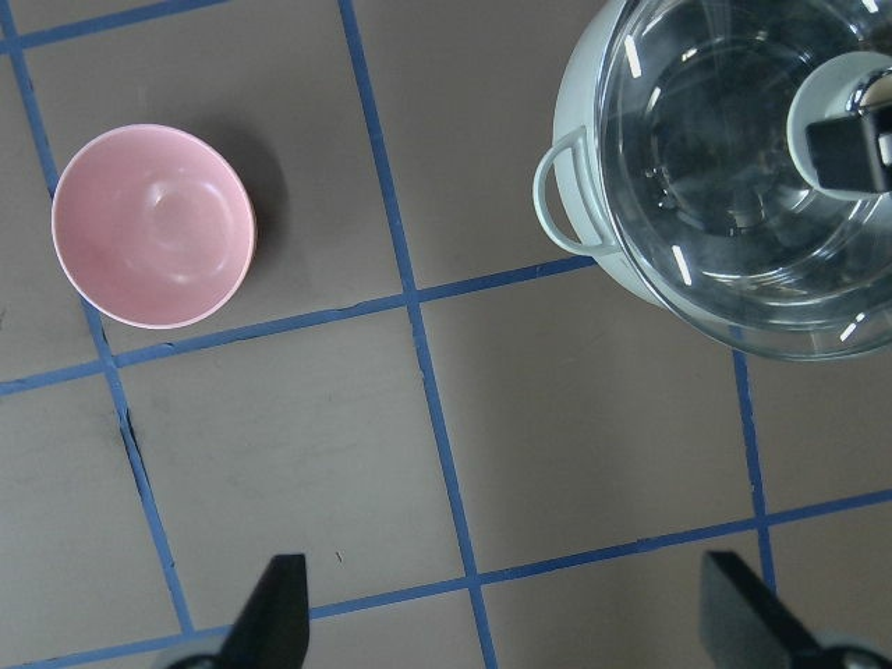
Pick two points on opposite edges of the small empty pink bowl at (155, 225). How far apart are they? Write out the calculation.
Actual size ≈ 13.5 cm
Edges: (154, 124), (154, 328)
Size in the image = 328 - 124 = 204 px
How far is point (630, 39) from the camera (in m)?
0.348
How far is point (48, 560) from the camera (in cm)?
52.4
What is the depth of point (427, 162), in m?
0.477
